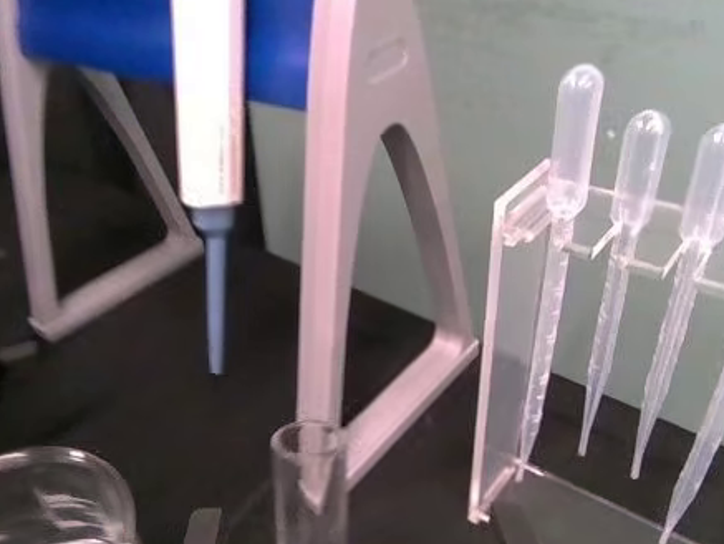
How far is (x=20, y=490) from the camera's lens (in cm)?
24.2

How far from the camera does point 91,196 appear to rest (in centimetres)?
69.3

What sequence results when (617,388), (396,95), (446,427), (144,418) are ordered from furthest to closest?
(617,388) > (144,418) > (446,427) > (396,95)

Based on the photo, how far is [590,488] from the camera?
35.2cm

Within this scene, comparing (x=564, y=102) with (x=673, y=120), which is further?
(x=673, y=120)

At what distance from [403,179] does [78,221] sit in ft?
1.447

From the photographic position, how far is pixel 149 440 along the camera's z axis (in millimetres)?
412

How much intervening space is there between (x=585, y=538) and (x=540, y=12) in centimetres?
49.5

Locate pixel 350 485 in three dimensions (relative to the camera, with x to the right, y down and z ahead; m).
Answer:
(-0.007, 0.120, 0.361)

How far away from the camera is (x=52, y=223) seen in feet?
2.156

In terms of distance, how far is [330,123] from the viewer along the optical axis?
0.884 feet

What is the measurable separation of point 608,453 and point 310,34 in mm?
273

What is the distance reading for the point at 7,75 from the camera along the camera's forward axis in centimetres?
42.7

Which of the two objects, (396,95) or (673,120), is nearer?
(396,95)

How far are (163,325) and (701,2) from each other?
0.504 m

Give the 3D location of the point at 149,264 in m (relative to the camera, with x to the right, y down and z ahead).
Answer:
(-0.189, -0.007, 0.570)

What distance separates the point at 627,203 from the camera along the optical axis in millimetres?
232

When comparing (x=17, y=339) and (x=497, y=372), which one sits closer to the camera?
(x=497, y=372)

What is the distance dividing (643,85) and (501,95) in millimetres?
143

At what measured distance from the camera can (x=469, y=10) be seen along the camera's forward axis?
68.8 cm

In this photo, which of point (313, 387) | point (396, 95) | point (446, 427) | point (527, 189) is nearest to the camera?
point (527, 189)

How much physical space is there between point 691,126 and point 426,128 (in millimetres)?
402

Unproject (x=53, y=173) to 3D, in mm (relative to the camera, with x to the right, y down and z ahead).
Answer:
(-359, -115, 740)
